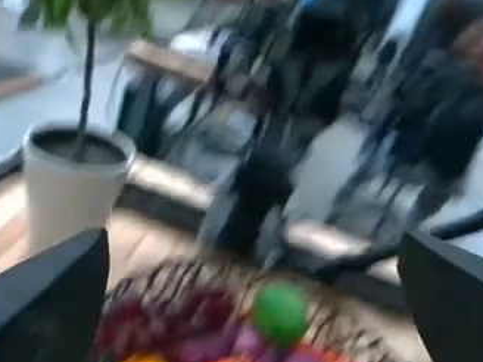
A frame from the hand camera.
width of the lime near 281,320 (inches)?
Just about 2.1 inches.
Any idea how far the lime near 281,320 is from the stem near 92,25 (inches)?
approx 13.5 inches
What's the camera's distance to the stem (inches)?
Looks like 18.4 inches.
